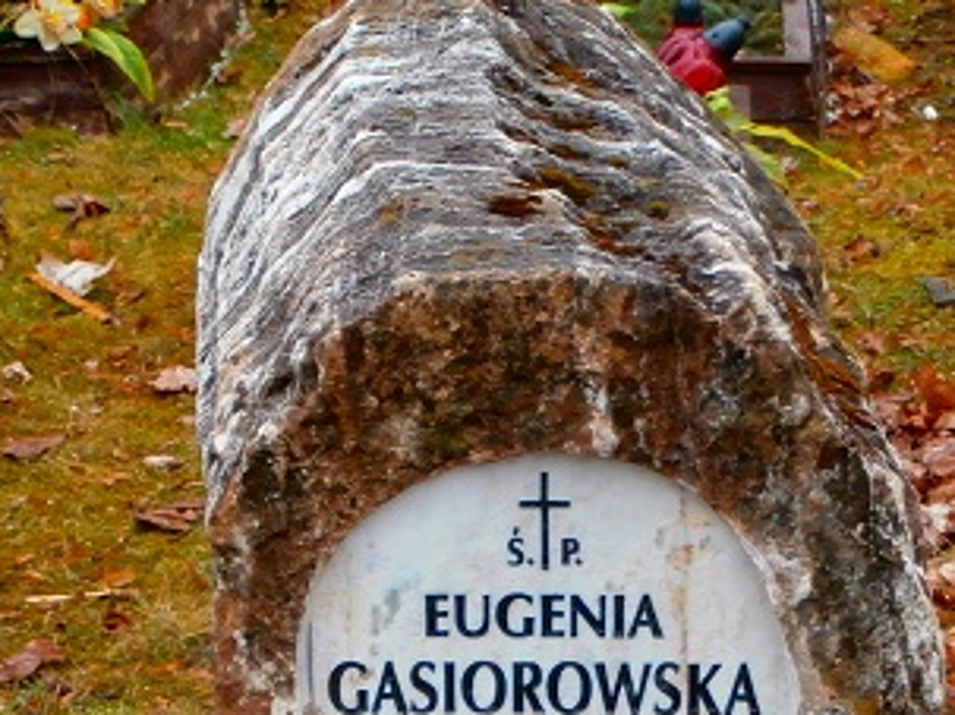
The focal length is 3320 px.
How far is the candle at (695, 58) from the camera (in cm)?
615.0
